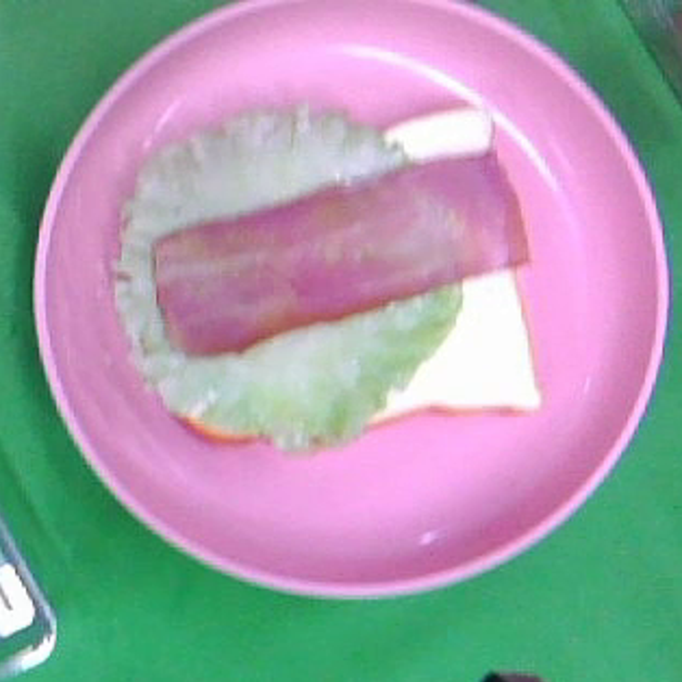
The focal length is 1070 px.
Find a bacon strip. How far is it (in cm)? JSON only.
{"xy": [342, 250], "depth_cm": 35.6}
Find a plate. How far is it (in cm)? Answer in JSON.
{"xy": [428, 500], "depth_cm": 38.3}
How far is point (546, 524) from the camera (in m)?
0.360
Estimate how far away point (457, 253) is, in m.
0.359
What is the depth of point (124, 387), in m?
0.372
